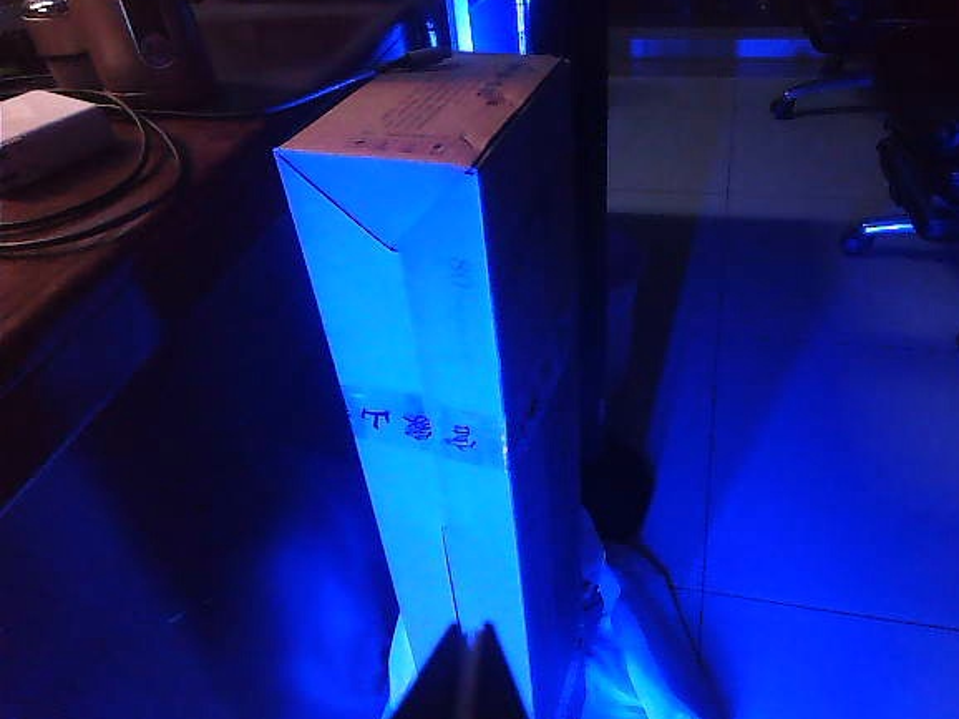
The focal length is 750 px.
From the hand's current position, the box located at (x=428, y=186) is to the left.
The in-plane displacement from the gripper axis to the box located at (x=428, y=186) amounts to 52 mm left and 47 mm down.
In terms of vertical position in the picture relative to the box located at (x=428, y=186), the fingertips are further down.
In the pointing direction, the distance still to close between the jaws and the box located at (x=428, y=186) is 295 mm.
